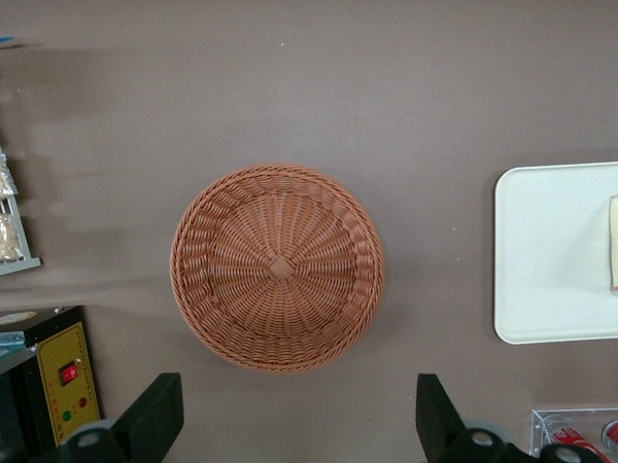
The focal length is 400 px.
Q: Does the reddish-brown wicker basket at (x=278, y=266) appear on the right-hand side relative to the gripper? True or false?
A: False.
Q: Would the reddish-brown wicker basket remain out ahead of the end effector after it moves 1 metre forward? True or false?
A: False.
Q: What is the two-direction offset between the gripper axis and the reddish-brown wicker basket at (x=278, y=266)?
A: Left by 6.5 cm and down by 4.0 cm.
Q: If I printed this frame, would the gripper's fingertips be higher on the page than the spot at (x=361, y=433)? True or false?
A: True.
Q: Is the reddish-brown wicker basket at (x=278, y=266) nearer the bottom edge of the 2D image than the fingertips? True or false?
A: False.
